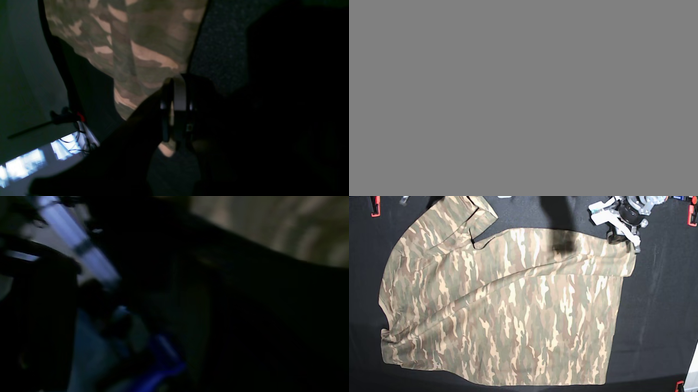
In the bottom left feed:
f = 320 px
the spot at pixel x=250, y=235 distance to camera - 0.189 metres
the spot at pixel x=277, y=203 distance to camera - 0.188 metres
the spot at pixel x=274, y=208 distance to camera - 0.189 metres
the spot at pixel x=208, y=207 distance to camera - 0.165 metres
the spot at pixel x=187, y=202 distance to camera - 0.157 metres
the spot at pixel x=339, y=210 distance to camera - 0.209 metres
